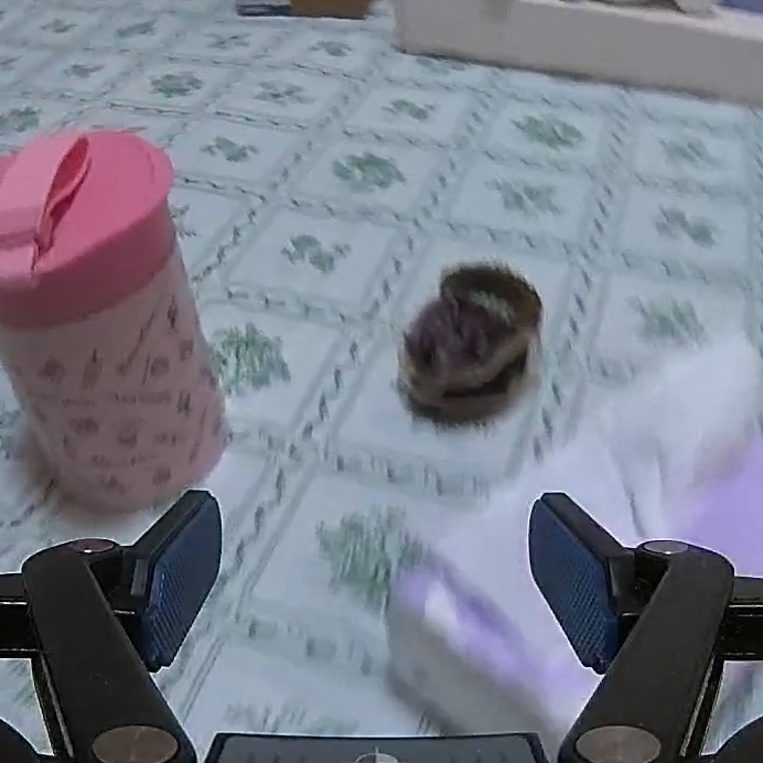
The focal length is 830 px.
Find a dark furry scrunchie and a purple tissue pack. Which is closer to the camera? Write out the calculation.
Dark furry scrunchie: pixel (472, 339), depth ~ 35.8 cm
Purple tissue pack: pixel (760, 513), depth ~ 23.7 cm
Comparison: 23.7 < 35.8
Closer: purple tissue pack
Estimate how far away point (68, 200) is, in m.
0.27
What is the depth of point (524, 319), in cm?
40.0
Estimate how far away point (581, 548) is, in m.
0.11
